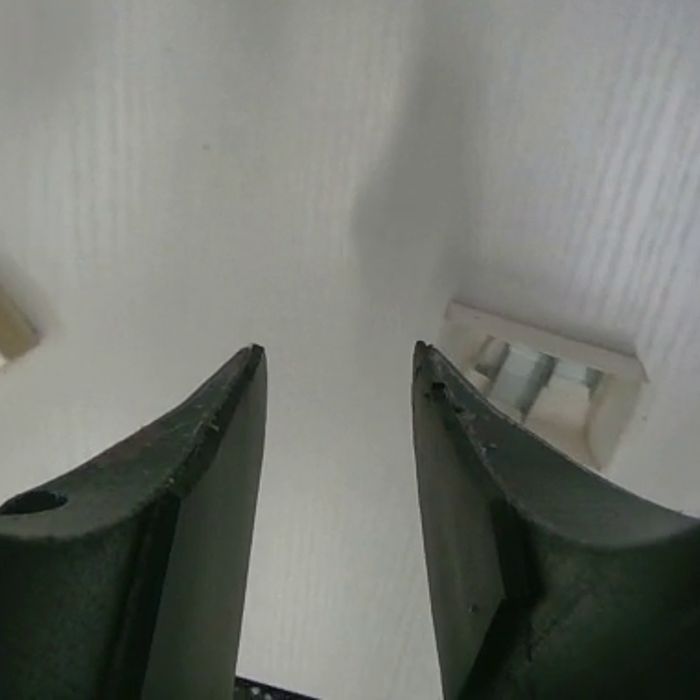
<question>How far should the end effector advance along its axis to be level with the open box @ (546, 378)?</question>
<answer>I'd say 2.2 cm.</answer>
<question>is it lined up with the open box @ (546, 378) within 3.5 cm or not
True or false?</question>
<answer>false</answer>
